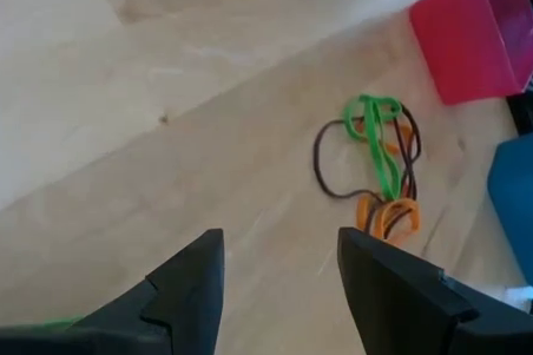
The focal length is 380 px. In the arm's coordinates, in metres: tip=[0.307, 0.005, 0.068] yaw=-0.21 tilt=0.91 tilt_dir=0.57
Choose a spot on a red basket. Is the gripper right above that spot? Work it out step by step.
Red basket: pixel (476, 37)
Where the gripper would land: (150, 258)
Gap right in the picture ≈ 0.283 m
Gap up in the picture ≈ 0.204 m
Picture right, in the arm's axes = (cos(yaw), sin(yaw)) = (cos(-0.21), sin(-0.21)) = (0.978, -0.208)
Picture up, in the arm's axes = (-sin(yaw), cos(yaw)) = (0.208, 0.978)
Move = gap right × picture right + gap up × picture up = 0.283 × (0.978, -0.208) + 0.204 × (0.208, 0.978) = (0.319, 0.141) m
New position = tip + move = (0.307, 0.005) + (0.319, 0.141) = (0.626, 0.146) m
Length of the move = √(0.319² + 0.141²) = 0.349 m
Lined up (within 0.02 m)? 0.349 ≥ 0.02, so no
